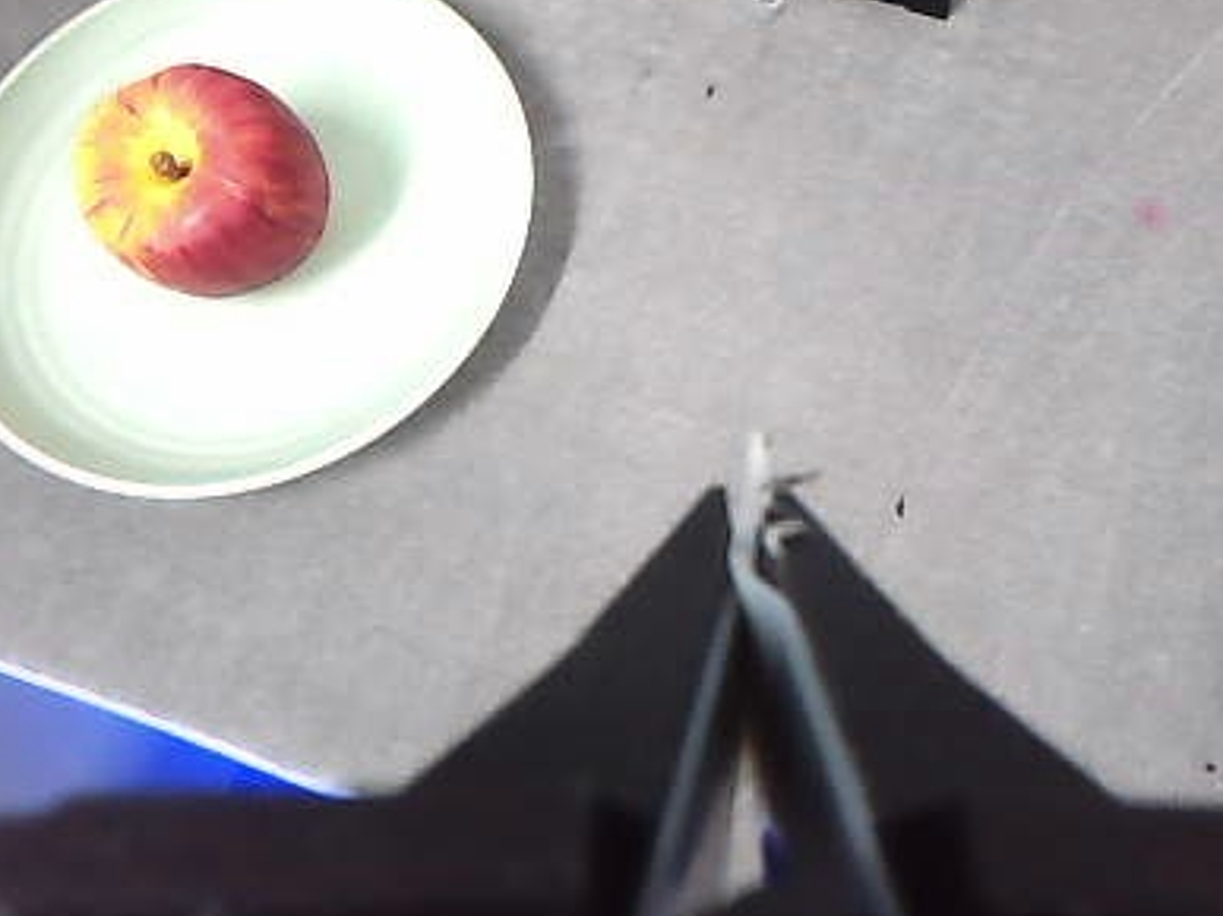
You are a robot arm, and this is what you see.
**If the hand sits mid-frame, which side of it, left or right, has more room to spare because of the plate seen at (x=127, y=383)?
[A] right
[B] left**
A

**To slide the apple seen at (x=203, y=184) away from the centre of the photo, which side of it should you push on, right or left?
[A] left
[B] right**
B

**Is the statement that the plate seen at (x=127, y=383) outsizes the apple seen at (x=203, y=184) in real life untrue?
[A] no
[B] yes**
A

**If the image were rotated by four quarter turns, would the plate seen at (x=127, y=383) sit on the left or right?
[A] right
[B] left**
B

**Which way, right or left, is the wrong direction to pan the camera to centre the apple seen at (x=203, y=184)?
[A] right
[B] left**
A

